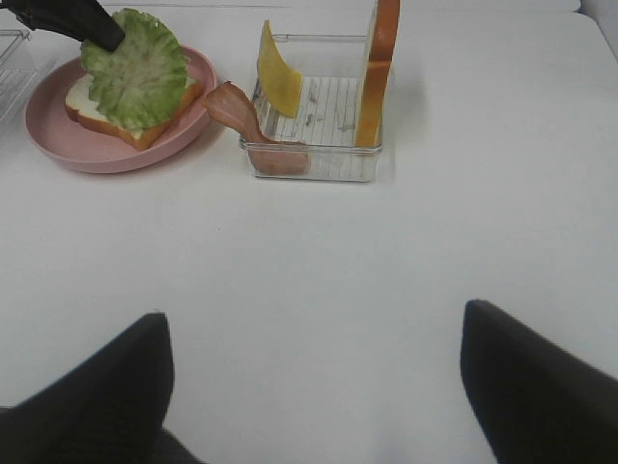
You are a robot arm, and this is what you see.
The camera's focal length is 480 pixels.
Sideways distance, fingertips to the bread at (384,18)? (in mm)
Close to 69 mm to the right.
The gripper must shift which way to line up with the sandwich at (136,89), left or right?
Pretty sure it's left.
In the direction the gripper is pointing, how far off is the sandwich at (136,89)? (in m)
I'd say 0.411 m.
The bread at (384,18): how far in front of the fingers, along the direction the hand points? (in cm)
Around 32.9 cm to go.
